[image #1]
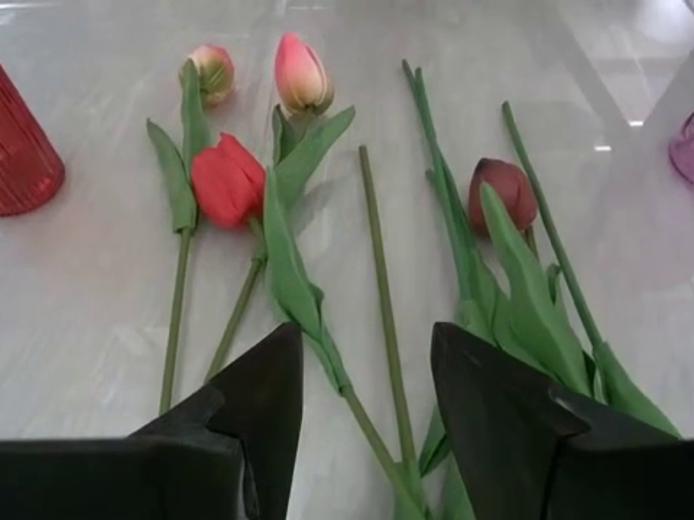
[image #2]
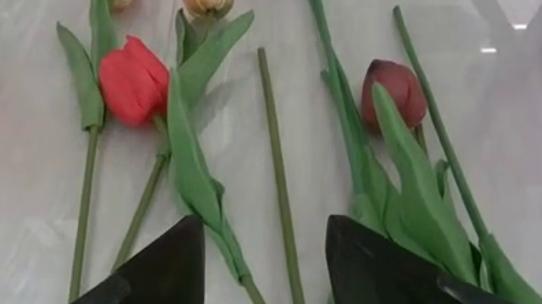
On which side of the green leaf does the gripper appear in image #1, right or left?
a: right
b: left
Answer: a: right
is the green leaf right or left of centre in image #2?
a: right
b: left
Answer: b: left
